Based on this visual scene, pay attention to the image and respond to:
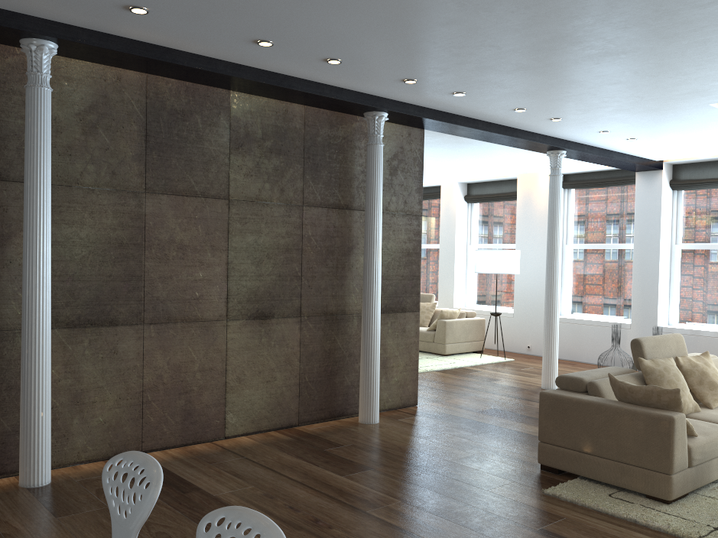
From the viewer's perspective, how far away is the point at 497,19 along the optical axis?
4108 mm

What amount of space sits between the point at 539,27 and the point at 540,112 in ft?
8.12

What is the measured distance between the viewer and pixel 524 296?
11.4 metres

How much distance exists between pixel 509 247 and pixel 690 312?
329 centimetres

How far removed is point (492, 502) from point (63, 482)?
2.83m

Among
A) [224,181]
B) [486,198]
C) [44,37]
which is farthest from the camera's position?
[486,198]

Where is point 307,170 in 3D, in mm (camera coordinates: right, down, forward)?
(-470, -893, 6132)

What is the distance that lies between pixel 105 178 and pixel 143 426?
189 centimetres

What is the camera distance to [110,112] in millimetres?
4970

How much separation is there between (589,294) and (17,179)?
8719 mm

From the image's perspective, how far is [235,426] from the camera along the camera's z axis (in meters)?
5.71

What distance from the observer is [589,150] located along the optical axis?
8.36 metres

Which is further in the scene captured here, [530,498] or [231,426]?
[231,426]

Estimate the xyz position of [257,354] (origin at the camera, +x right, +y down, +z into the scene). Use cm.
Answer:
(-88, 74, 584)

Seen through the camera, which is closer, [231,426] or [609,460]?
[609,460]

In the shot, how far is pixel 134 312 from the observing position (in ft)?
16.8

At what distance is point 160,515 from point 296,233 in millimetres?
2816

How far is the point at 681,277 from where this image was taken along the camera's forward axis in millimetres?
9731

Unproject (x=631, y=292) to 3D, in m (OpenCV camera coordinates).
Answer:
(4.13, 0.35, 10.31)

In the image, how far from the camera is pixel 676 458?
14.1ft

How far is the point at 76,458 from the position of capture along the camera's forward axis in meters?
4.86

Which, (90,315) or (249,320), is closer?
(90,315)

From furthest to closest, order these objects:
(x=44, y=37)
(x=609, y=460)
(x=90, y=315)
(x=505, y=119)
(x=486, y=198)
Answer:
(x=486, y=198) > (x=505, y=119) > (x=90, y=315) > (x=609, y=460) > (x=44, y=37)
